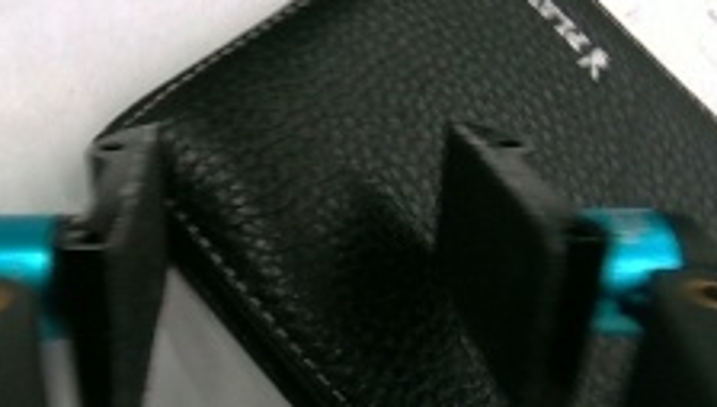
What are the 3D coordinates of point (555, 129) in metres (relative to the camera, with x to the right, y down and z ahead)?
(0.034, -0.013, 0.131)

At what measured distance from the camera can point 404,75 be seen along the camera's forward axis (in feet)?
0.400

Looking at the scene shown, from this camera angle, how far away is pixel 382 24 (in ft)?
0.410

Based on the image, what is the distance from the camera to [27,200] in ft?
0.344

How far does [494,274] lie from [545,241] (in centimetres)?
1.2

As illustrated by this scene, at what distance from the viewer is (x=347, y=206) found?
0.106 metres

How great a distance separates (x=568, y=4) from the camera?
5.88 inches

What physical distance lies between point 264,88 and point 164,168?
0.071 ft

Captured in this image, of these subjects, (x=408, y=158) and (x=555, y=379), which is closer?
(x=555, y=379)

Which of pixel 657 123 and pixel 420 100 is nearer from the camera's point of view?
pixel 420 100

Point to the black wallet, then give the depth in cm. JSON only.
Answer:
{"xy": [632, 139], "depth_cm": 13.8}

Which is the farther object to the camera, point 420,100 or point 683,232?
point 420,100

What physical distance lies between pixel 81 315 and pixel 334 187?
0.150 ft

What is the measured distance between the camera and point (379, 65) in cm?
12.0

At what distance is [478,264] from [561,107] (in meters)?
0.050

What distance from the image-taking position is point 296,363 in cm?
10.1

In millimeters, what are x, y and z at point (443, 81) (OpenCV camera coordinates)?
(14, -21, 125)

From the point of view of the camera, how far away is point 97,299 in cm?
7.1
